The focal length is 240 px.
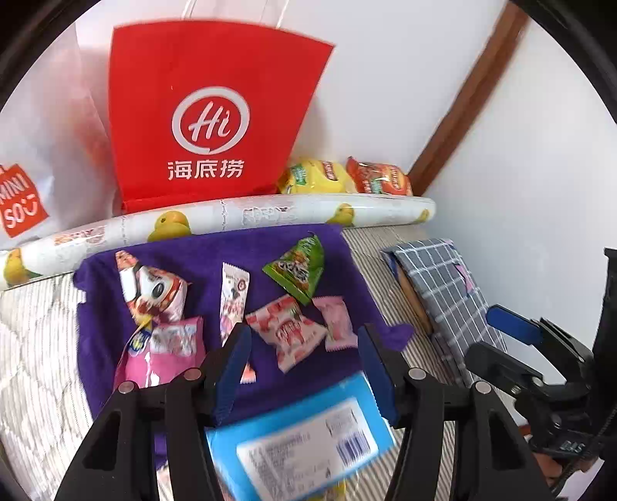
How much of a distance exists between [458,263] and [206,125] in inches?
20.54

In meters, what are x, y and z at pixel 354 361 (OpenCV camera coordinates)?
(0.056, 0.106, 0.248)

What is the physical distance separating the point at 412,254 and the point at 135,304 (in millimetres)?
404

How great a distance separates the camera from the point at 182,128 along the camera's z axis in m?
0.192

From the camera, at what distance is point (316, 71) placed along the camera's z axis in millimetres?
191

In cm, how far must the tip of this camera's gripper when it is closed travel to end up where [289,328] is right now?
11.9

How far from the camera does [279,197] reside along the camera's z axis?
0.991 feet

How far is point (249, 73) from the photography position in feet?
0.552

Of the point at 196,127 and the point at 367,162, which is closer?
the point at 196,127

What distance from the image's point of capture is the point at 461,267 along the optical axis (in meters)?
0.438

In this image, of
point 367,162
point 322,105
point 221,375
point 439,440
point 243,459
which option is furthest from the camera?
point 367,162

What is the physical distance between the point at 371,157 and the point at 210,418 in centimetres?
58.7

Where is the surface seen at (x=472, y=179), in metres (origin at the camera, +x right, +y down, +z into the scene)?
(0.449, -0.236, 0.481)

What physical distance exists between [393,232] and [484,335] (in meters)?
0.297

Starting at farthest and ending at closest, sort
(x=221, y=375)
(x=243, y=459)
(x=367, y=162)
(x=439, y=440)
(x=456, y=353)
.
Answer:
(x=367, y=162) → (x=456, y=353) → (x=243, y=459) → (x=221, y=375) → (x=439, y=440)

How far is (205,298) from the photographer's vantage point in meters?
0.254

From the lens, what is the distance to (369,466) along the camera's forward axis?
0.640 ft

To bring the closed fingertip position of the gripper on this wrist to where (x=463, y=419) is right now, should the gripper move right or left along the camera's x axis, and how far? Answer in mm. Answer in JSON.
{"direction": "right", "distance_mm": 56}

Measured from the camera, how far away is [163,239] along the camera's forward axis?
0.235 m

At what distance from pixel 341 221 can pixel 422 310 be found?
196mm

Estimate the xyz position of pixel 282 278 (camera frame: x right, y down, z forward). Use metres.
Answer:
(-0.027, 0.013, 0.296)

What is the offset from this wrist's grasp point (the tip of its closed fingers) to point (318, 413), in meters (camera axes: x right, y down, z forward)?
(0.012, 0.088, 0.041)

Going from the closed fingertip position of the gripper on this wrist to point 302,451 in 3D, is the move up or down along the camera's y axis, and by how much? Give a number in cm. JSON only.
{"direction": "down", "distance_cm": 11.2}

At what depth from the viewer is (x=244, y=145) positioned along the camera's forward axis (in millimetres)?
244

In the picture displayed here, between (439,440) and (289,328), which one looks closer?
(439,440)

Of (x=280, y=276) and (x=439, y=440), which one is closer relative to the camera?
(x=439, y=440)

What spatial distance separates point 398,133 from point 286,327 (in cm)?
51.6
